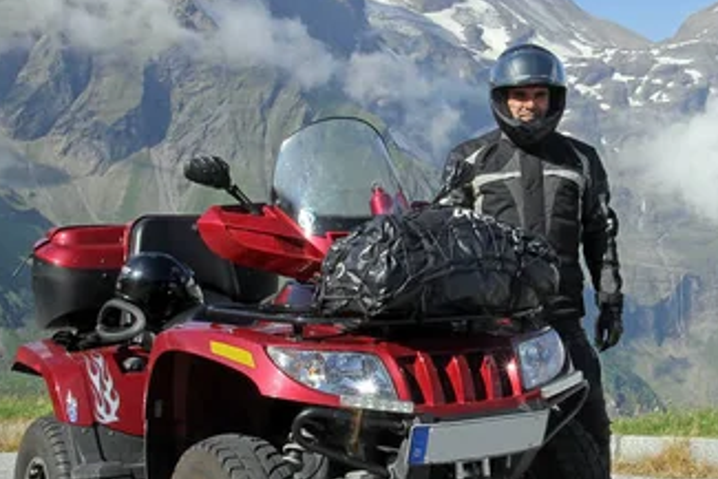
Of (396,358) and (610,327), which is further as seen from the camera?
(610,327)

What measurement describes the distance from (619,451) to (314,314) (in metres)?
5.61

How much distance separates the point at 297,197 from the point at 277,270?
13.7 inches

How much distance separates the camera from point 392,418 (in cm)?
465

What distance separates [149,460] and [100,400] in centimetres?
78

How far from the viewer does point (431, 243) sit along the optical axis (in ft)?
15.5

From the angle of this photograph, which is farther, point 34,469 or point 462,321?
point 34,469

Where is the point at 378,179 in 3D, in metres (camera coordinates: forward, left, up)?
(6.09, -0.09, 0.27)

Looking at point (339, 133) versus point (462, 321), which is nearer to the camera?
point (462, 321)

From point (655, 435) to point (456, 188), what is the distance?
4.60 m

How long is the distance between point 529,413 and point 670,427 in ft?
21.5

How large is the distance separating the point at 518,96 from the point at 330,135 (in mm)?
916

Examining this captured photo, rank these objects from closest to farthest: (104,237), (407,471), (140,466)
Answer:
(407,471), (140,466), (104,237)

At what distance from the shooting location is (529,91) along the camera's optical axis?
6.32 meters

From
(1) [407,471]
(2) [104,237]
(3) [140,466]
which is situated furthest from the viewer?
(2) [104,237]

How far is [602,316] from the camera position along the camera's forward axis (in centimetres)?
653

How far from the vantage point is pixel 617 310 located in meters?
6.59

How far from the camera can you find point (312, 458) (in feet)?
16.3

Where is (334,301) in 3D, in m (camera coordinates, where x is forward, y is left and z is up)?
(4.84, 0.09, -0.22)

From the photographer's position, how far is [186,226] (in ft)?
22.7

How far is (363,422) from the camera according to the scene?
15.3 ft

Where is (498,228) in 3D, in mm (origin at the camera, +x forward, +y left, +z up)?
(4988, -514, 41)

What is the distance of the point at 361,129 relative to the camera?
630cm
